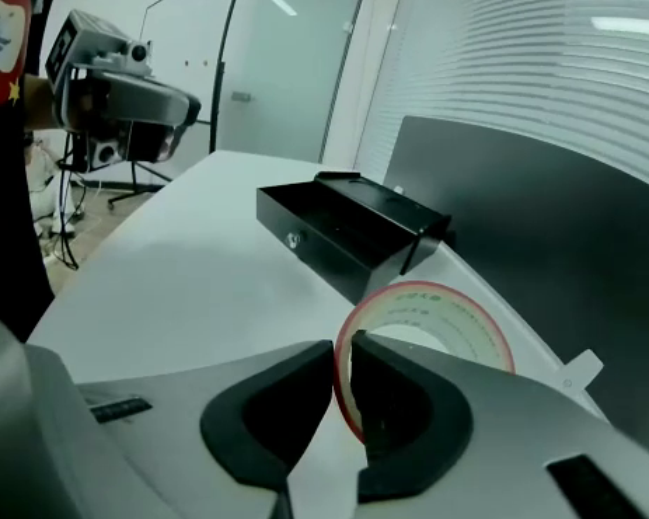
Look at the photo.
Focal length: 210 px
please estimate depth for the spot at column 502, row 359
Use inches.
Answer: 4.0 in
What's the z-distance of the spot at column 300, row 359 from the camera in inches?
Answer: 3.5 in
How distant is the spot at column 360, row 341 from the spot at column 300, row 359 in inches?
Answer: 1.2 in
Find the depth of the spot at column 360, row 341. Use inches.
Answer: 4.1 in
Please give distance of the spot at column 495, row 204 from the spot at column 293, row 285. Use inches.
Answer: 13.2 in
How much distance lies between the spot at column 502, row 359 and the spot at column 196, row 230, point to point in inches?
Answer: 14.6 in
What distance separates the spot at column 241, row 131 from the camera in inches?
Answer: 62.0 in
